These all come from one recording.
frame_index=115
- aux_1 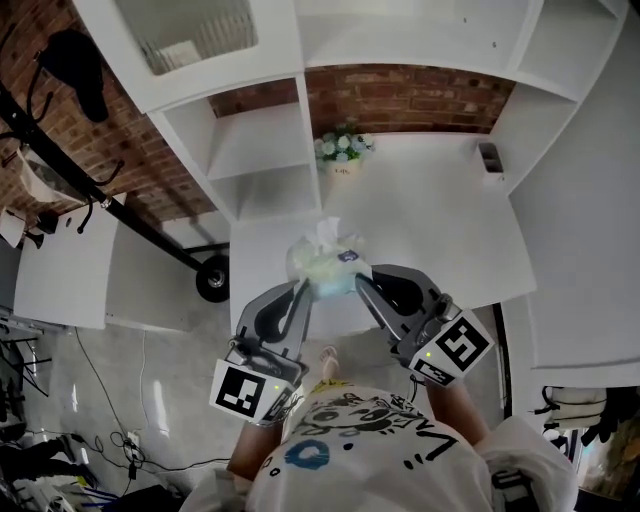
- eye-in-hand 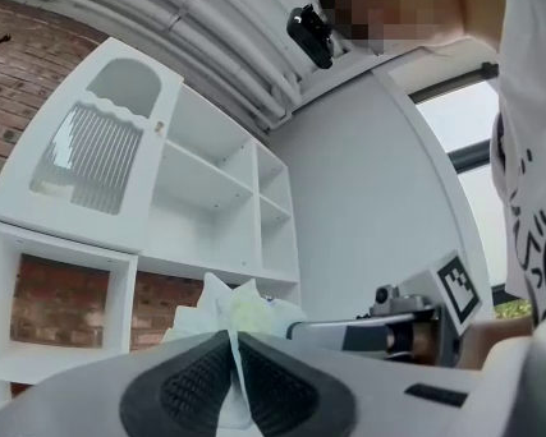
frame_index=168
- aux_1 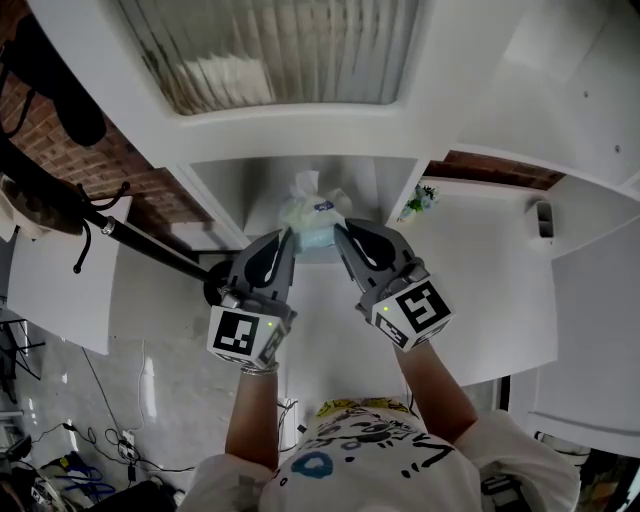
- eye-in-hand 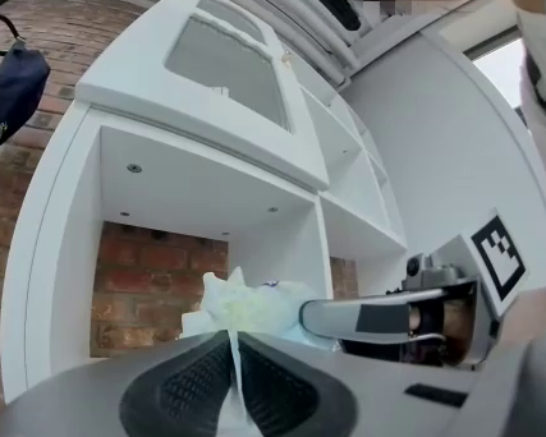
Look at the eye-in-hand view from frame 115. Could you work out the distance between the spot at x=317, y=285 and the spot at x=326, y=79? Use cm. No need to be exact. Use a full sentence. A string stretched from the spot at x=317, y=285 to the spot at x=326, y=79 would measure 155 cm.
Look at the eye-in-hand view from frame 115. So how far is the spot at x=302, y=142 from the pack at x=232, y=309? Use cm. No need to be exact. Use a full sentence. The estimated distance from the pack at x=232, y=309 to the spot at x=302, y=142 is 160 cm.
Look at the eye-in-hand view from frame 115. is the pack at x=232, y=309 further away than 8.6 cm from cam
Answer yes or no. yes
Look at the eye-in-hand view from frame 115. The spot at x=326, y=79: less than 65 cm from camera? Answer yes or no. no
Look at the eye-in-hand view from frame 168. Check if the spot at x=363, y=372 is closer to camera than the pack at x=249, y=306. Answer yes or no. yes
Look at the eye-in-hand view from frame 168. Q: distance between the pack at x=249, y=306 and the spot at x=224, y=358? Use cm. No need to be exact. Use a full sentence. Going straight from the pack at x=249, y=306 to the spot at x=224, y=358 covers 4 cm.
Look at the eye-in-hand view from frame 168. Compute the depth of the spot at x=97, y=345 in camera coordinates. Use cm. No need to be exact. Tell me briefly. The depth of the spot at x=97, y=345 is 22 cm.
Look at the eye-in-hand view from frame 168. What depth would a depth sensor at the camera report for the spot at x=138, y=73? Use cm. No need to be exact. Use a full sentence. The distance from the camera to the spot at x=138, y=73 comes out to 12 cm.
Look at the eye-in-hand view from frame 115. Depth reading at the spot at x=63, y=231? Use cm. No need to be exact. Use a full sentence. From the lens, the spot at x=63, y=231 is about 20 cm away.
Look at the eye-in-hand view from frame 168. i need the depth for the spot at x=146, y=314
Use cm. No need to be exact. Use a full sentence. Along the camera's viewing axis, the spot at x=146, y=314 is 31 cm out.
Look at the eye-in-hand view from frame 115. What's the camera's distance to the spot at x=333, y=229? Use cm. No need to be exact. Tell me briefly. The spot at x=333, y=229 sits 118 cm from the camera.
